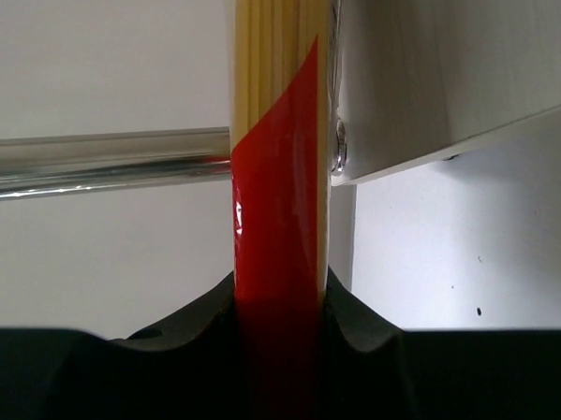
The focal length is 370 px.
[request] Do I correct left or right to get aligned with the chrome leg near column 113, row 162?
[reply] Left
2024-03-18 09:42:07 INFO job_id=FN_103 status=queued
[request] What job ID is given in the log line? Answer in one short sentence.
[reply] The job ID is FN_103.
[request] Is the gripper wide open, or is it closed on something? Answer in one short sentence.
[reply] The gripper is closed on something.
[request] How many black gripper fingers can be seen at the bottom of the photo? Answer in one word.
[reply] Two
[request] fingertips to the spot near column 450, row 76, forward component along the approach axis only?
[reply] About 1.7 cm
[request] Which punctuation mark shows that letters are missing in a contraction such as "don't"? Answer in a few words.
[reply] The apostrophe
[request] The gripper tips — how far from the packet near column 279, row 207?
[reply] About 6.2 cm
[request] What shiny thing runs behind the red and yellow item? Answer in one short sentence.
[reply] A shiny metal tube runs behind the red and yellow item.
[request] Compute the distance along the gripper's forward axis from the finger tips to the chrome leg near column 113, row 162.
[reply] About 3.4 cm
